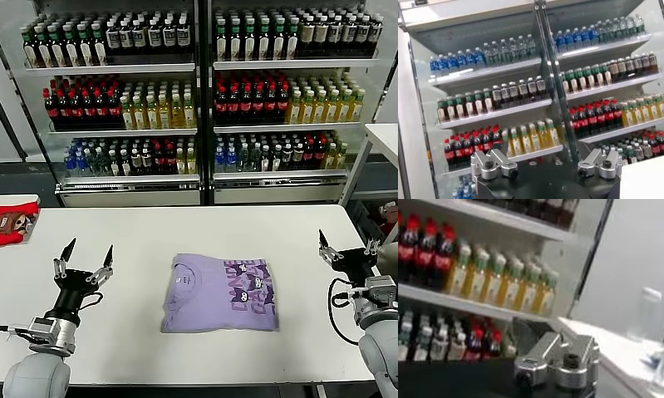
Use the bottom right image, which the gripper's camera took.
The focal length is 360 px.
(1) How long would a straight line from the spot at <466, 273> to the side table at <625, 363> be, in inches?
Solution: 25.1
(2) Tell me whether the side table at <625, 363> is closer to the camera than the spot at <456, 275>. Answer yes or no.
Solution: yes
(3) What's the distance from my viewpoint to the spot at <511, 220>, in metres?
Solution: 1.353
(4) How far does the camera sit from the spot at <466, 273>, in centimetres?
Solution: 135.7
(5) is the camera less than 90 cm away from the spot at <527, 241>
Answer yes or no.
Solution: no
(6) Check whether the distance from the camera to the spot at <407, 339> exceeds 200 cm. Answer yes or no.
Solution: no
